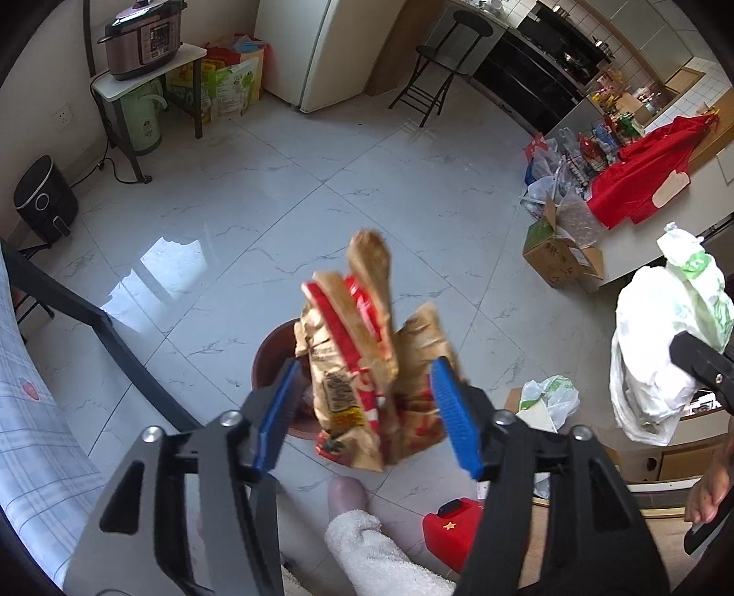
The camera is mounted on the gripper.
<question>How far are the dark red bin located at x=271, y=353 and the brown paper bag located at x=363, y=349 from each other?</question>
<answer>They're about 509 millimetres apart.</answer>
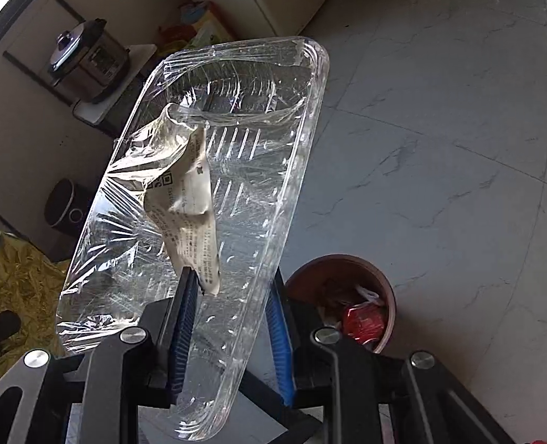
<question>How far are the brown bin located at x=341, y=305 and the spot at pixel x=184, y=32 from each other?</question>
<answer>They're about 1317 millimetres apart.</answer>
